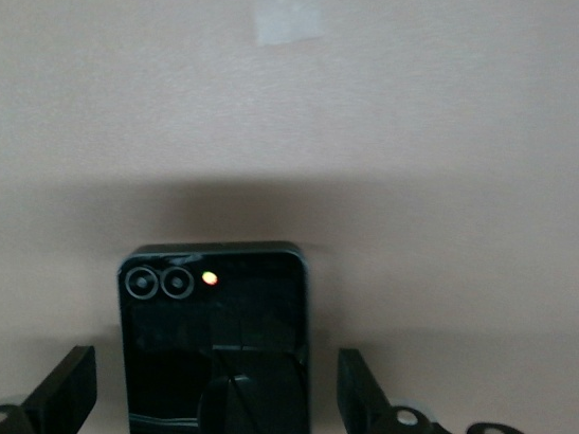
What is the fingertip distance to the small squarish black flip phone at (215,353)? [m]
Approx. 0.020 metres.
